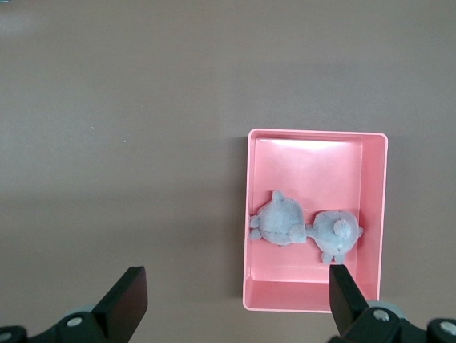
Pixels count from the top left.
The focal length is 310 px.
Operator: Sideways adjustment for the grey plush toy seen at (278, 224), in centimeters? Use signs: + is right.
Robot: 5.2
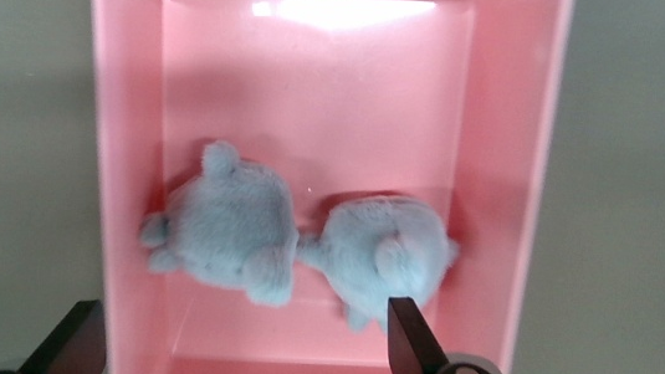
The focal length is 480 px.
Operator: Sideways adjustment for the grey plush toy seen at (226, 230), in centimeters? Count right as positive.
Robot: -2.0
